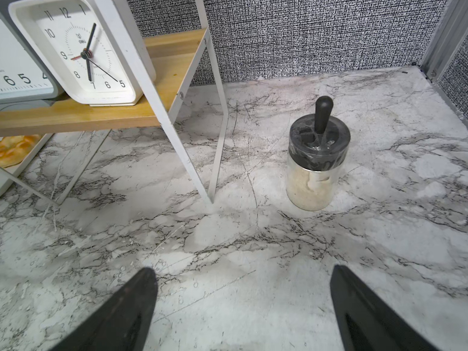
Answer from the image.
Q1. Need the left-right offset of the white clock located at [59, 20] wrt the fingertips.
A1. left by 16.2 centimeters

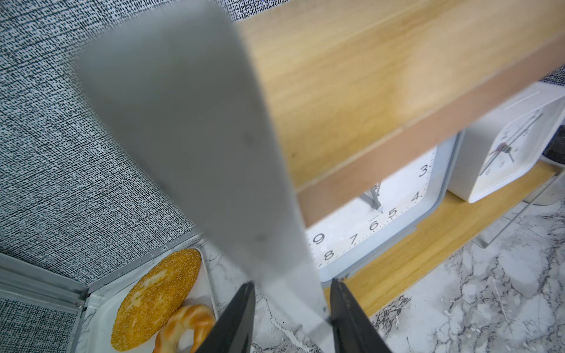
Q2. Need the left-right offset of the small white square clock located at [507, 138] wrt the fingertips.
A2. right by 18.5 centimeters

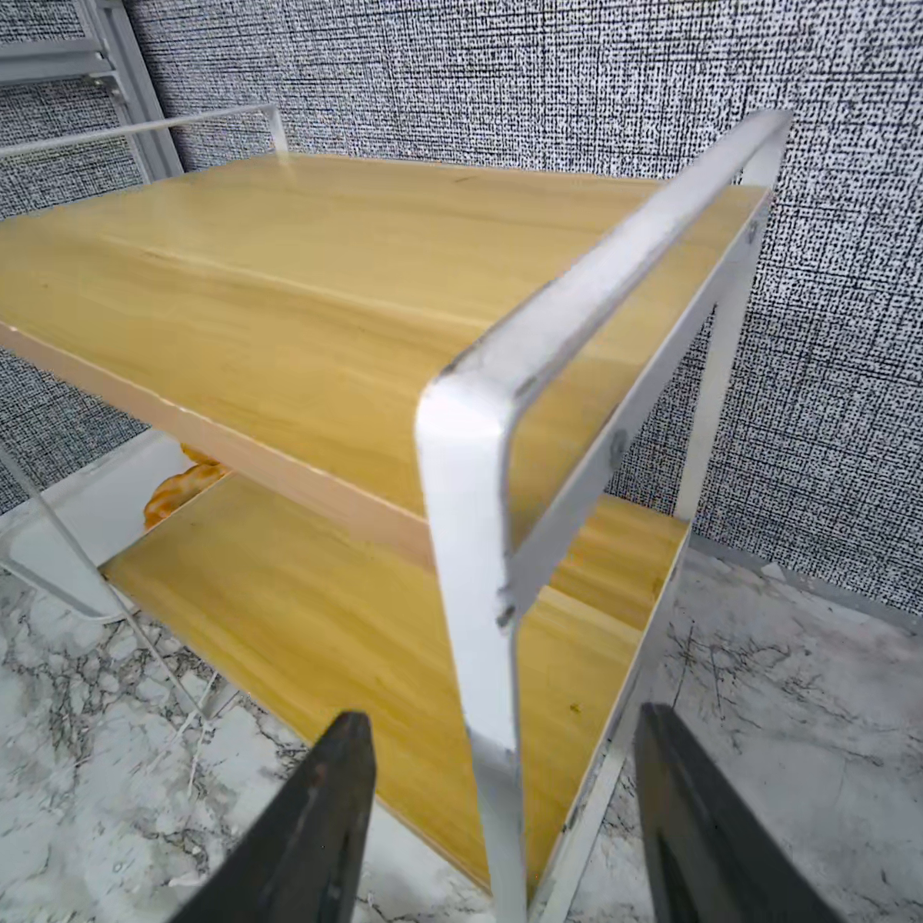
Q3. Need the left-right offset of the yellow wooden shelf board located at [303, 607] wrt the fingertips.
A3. left by 10.9 centimeters

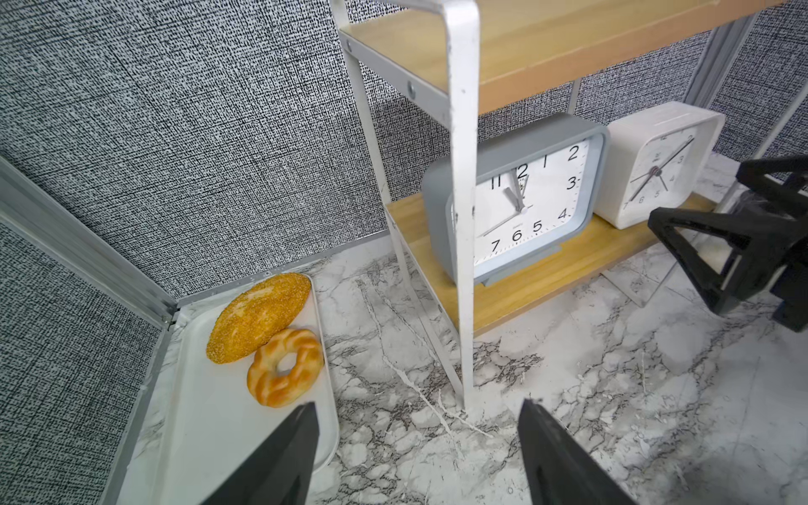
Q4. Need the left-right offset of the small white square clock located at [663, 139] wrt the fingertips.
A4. right by 19.8 centimeters

